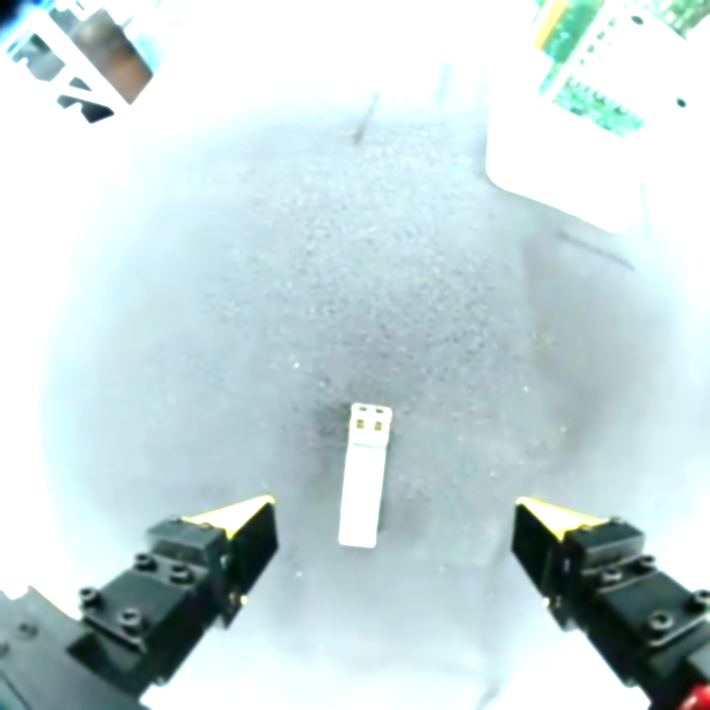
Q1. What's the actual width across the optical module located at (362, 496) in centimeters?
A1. 1.5 centimeters.

